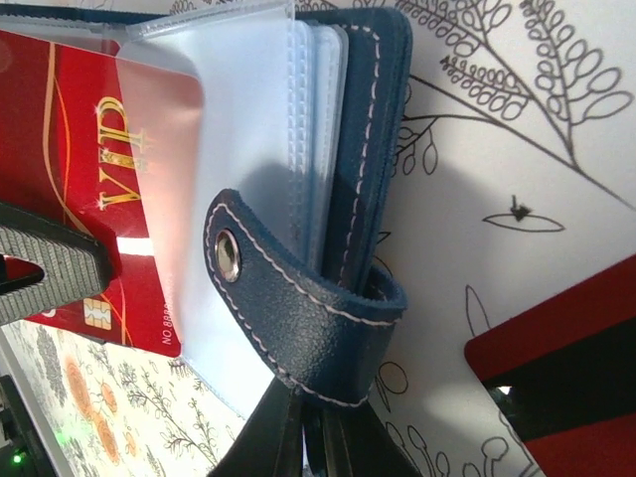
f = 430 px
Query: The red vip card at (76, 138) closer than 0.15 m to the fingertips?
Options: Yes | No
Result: Yes
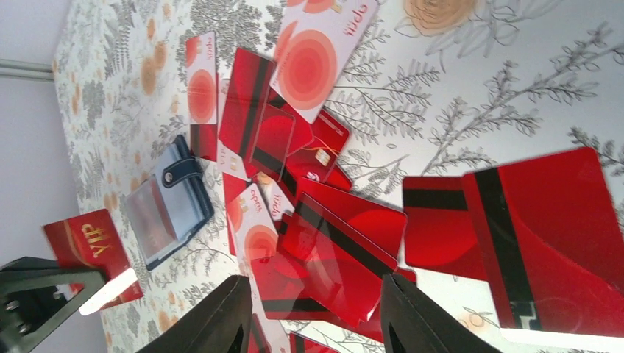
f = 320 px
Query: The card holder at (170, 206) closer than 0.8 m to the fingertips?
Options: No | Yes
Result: Yes
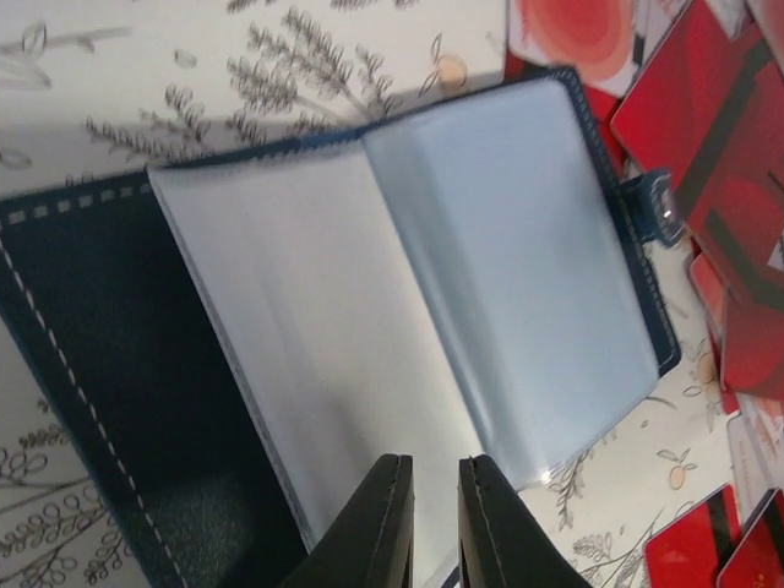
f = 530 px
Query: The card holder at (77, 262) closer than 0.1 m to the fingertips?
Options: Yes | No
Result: Yes
